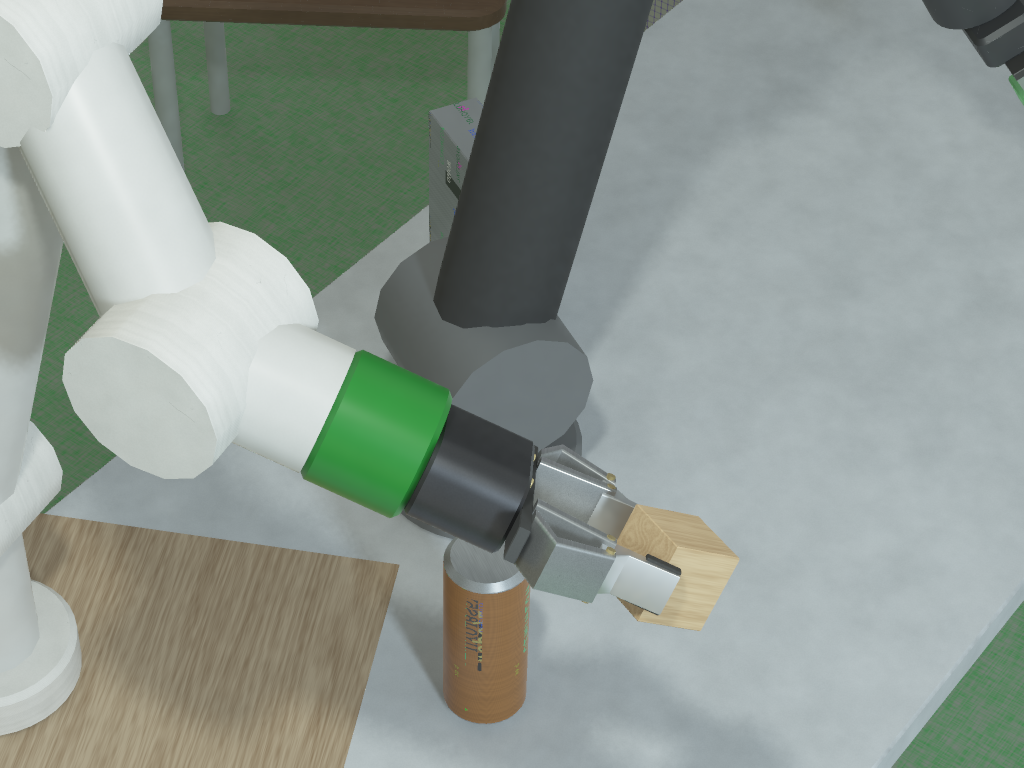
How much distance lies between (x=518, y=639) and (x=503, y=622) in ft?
0.088

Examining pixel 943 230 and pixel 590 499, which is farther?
pixel 943 230

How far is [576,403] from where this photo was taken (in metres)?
1.555

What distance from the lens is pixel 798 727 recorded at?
149.3cm

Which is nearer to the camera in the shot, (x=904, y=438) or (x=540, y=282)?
(x=540, y=282)

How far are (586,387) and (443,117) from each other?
9.42 inches

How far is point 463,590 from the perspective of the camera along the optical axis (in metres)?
1.402

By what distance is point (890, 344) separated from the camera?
5.750 feet

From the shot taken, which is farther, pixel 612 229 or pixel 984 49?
pixel 612 229

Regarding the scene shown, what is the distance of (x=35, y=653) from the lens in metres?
1.478

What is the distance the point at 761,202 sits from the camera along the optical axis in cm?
186.9

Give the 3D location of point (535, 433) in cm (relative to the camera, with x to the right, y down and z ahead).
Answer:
(1.6, 3.3, 155.7)

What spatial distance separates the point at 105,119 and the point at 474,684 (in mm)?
516

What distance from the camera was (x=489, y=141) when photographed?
1.441 metres

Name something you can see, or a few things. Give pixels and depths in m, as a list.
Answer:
- block [684, 553]: 1.108 m

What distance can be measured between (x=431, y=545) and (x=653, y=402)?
0.212 m

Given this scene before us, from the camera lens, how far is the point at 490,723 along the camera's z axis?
148.4 centimetres

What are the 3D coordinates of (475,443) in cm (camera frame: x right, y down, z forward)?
(-1.7, 2.8, 110.7)
